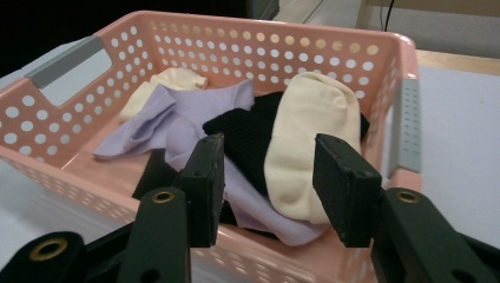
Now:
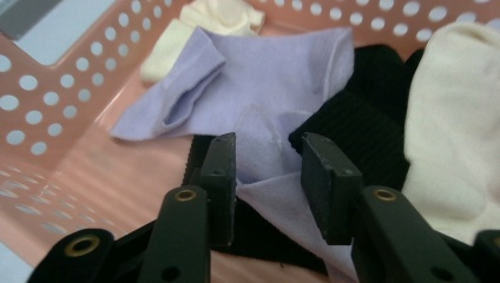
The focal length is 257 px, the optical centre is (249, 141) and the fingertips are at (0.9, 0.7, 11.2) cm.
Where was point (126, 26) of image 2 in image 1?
[112, 86]
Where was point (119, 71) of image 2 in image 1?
[103, 115]
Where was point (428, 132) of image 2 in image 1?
[288, 126]
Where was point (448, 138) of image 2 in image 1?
[303, 131]
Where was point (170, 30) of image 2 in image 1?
[141, 87]
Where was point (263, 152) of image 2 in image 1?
[187, 138]
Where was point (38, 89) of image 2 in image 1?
[47, 119]
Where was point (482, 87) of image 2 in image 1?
[321, 104]
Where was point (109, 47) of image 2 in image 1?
[98, 98]
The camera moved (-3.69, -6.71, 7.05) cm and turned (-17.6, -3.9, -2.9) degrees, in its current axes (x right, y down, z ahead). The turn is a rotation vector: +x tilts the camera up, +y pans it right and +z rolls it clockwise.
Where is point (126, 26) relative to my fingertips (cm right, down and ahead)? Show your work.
Same point in image 1: (112, 86)
Lens distortion: small
Corrected for the turn = (112, 86) rotated by (17.6, 3.9, 2.9) degrees = (123, -9)
Shift in y = -9 - 26 = -35 px
Pixels from centre = -9 - 141 = -150 px
Depth = (focal length * move down - pixels from centre * move ahead) / shift = (257 * (-6.71) - (-150) * 7.05) / (-35) = (-1724.47 - (-1057.5)) / (-35) = -666.97 / (-35) = 19.1 cm
Right of the camera = (x - centre x) * depth / focal length = (126 - 249) * 19.1 / 257 = -9.1 cm
Down from the camera = (y - centre y) * depth / focal length = (26 - 141) * 19.1 / 257 = -8.5 cm
From the fingertips = (right, down, depth) - fingertips = (-9.1, -8.5, 19.1) - (0.9, 0.7, 11.2) = (-10.0, -9.2, 7.9) cm
Between the fingers? no
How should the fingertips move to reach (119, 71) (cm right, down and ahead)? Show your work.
Same point in image 1: (103, 115)
Lens distortion: small
Corrected for the turn = (103, 115) rotated by (17.6, 3.9, 2.9) degrees = (118, 25)
Shift in y = 25 - 71 = -46 px
Pixels from centre = 25 - 141 = -116 px
Depth = (focal length * move down - pixels from centre * move ahead) / shift = (257 * (-6.71) - (-116) * 7.05) / (-46) = (-1724.47 - (-817.8)) / (-46) = -906.67 / (-46) = 19.7 cm
Right of the camera = (x - centre x) * depth / focal length = (119 - 249) * 19.7 / 257 = -10.0 cm
Down from the camera = (y - centre y) * depth / focal length = (71 - 141) * 19.7 / 257 = -5.4 cm
From the fingertips = (right, down, depth) - fingertips = (-10.0, -5.4, 19.7) - (0.9, 0.7, 11.2) = (-10.9, -6.1, 8.5) cm
Between the fingers? no
